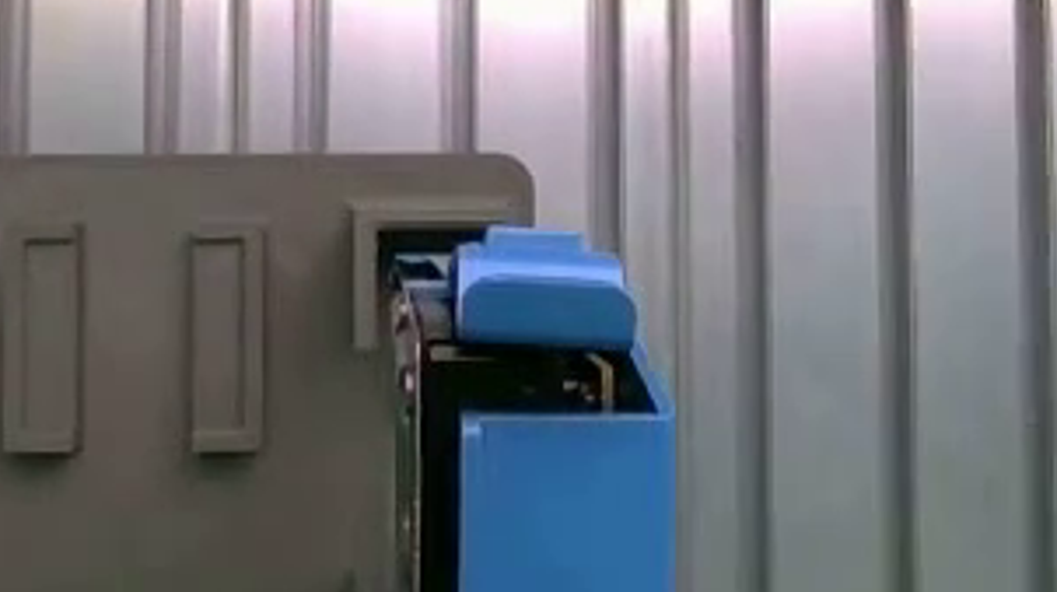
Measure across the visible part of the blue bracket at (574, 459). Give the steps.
True size ≈ 1.9 cm
Endpoints: (461, 461), (675, 459)
Size in pixels = √((675 − 461)² + (461 − 459)²) = 214 px
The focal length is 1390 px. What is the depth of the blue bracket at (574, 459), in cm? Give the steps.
Depth = focal length × true size / size in pixels = 1390 × 1.9 / 214 = 12.3 cm
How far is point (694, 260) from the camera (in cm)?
37.5
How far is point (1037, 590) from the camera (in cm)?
37.5
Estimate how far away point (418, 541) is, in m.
0.129
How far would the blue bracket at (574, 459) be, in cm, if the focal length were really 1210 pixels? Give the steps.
Depth = focal length × true size / size in pixels = 1210 × 1.9 / 214 = 10.7 cm
